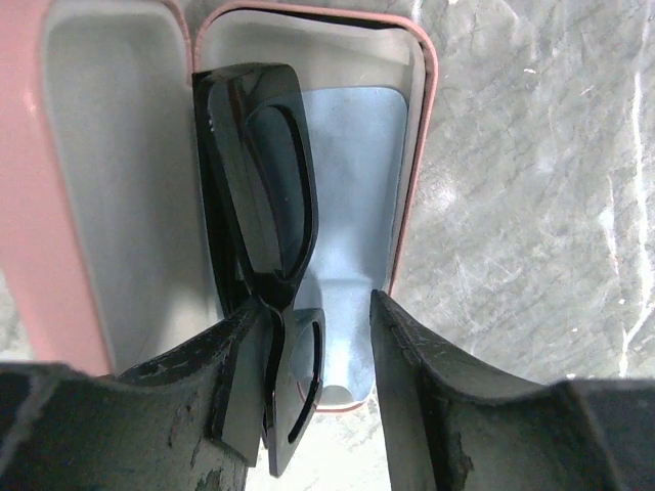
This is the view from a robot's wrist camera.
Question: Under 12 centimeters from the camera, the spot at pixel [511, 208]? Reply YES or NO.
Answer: NO

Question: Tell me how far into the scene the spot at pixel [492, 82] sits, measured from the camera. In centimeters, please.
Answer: Depth: 13.0 centimeters.

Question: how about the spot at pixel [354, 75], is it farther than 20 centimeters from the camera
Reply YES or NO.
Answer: NO

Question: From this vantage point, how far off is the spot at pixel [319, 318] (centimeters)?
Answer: 17.0 centimeters.

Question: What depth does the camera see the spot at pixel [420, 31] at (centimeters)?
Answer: Close to 12.2 centimeters.

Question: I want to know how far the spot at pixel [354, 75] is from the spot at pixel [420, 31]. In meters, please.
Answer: That's roughly 0.023 meters.

